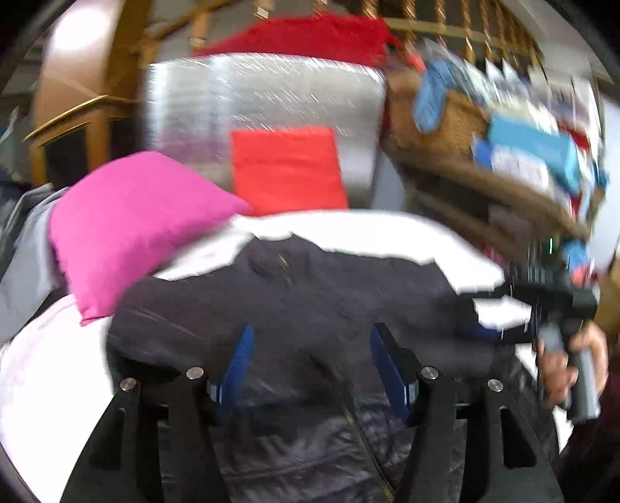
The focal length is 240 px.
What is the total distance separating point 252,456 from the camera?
5.92 inches

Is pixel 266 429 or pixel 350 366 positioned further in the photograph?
pixel 350 366

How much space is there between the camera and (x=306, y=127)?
0.827 meters

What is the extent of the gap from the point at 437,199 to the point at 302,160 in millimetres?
627

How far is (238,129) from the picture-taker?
2.526ft

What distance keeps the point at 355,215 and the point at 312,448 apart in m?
0.644

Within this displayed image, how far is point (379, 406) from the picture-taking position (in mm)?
196

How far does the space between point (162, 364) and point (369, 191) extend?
1.078m

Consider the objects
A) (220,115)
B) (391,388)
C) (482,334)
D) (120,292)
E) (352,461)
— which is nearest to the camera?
(391,388)

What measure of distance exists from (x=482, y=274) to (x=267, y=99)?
915 mm

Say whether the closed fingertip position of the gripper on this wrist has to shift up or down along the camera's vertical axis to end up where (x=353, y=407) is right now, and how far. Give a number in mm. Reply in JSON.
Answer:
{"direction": "down", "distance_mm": 101}

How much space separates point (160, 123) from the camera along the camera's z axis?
2.126 ft

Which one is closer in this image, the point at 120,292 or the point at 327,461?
the point at 327,461

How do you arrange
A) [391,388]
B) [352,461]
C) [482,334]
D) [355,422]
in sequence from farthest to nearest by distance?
[482,334]
[355,422]
[352,461]
[391,388]

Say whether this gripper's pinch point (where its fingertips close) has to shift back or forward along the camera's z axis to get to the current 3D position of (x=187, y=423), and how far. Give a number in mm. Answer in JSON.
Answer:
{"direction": "back", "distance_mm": 80}

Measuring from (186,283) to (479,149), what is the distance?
32.36 inches

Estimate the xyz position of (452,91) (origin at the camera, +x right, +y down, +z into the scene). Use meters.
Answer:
(0.430, -0.525, 0.473)

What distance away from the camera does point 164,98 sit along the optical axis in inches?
23.36

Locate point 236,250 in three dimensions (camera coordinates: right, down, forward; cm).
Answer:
(-13.9, -2.9, 43.5)

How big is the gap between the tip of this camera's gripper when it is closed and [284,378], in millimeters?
122

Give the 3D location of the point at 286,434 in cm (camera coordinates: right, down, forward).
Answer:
(-2.1, 15.0, 17.2)

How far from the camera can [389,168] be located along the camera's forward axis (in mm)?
1033

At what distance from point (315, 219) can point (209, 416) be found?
0.595 m

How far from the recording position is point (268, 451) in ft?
0.511

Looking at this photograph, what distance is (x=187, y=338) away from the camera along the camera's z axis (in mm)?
246

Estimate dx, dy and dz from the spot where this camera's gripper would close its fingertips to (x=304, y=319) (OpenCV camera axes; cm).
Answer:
(-0.7, 3.4, 17.2)

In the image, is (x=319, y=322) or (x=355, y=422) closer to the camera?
(x=355, y=422)
